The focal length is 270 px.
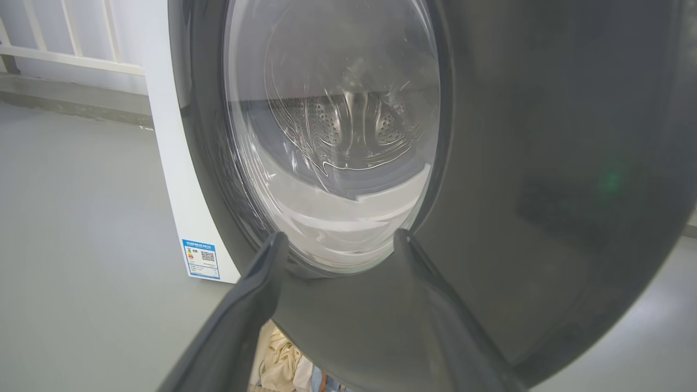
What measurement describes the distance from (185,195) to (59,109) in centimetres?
115.8

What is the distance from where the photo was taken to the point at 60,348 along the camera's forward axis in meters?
0.429

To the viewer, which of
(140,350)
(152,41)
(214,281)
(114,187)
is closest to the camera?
(152,41)

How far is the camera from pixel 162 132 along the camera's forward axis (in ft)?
1.328

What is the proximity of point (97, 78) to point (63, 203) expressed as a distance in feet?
2.383

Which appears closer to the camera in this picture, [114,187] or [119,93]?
[114,187]

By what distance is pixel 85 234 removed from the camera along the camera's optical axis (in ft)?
2.105

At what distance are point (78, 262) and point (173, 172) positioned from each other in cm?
38.7

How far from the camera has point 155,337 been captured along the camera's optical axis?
0.479 meters

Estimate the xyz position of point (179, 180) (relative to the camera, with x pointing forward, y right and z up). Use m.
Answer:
(0.448, -0.281, 0.015)

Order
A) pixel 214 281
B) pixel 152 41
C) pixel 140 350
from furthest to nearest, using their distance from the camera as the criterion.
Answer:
pixel 214 281
pixel 140 350
pixel 152 41

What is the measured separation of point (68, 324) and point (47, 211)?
400 mm

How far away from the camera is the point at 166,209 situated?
765 millimetres

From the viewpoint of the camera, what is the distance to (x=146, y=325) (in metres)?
0.493

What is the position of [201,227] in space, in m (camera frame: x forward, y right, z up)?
(0.498, -0.271, -0.072)

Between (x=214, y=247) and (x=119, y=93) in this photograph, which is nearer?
(x=214, y=247)

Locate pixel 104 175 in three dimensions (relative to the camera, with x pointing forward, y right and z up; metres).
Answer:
(0.847, -0.784, 0.044)

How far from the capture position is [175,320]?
512 mm

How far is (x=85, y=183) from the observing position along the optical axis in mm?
796

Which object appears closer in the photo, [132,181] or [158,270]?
[158,270]

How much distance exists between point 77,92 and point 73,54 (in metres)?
0.163

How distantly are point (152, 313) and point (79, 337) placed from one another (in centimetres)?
11.6

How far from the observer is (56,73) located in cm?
109.3
